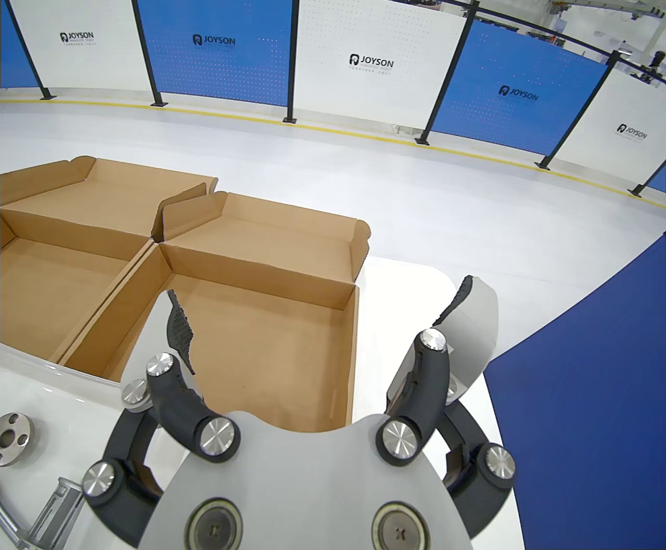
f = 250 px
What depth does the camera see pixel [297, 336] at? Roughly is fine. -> 39 centimeters.
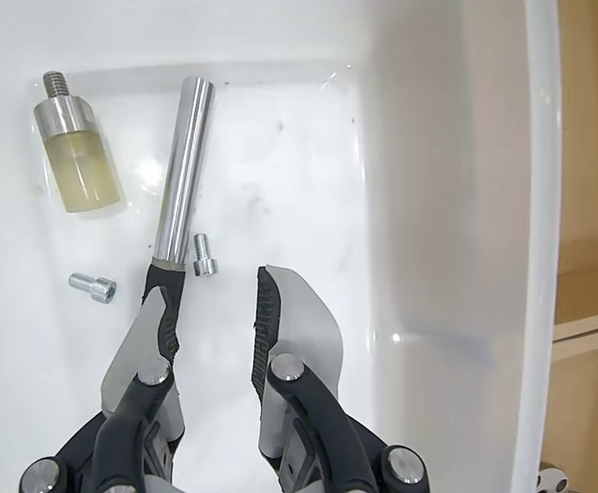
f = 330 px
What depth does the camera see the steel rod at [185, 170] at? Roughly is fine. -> 17 centimeters.
